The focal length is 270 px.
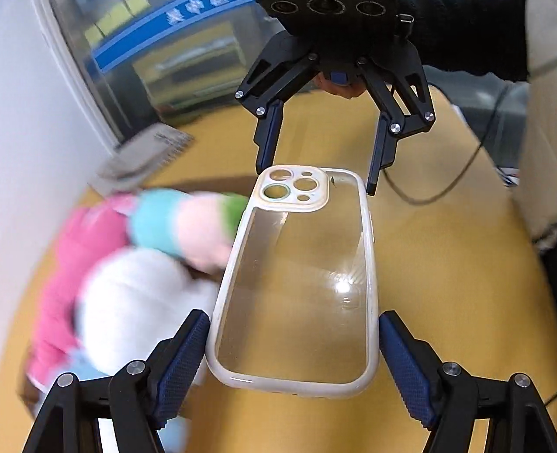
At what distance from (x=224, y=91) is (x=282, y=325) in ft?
3.102

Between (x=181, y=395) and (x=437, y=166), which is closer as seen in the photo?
(x=181, y=395)

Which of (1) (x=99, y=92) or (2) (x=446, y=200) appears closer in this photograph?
(2) (x=446, y=200)

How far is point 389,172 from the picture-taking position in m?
0.425

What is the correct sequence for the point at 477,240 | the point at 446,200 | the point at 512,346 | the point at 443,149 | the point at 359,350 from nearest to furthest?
the point at 359,350
the point at 512,346
the point at 477,240
the point at 446,200
the point at 443,149

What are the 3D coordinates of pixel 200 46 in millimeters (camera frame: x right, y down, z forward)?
(-274, -617, 746)

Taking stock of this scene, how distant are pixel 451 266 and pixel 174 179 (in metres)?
0.601

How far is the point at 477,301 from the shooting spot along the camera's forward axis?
243 mm

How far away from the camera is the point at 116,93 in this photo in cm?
88.8

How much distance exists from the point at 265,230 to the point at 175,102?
0.994 m

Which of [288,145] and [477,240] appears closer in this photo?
[477,240]

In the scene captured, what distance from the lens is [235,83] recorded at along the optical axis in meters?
0.851

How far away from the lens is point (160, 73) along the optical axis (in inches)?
32.79

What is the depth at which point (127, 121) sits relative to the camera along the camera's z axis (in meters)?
0.995

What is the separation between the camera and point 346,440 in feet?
0.633

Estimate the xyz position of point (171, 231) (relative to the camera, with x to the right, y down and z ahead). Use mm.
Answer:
(-134, 5, 317)

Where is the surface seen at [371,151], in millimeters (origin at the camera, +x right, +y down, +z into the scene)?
(176, -144, 479)

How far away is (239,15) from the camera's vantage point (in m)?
0.650

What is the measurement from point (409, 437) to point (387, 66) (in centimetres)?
32.0

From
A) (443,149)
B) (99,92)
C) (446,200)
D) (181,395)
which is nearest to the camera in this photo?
(181,395)

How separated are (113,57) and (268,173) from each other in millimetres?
1078

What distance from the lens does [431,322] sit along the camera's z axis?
24.9cm

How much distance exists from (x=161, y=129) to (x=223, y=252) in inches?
26.78
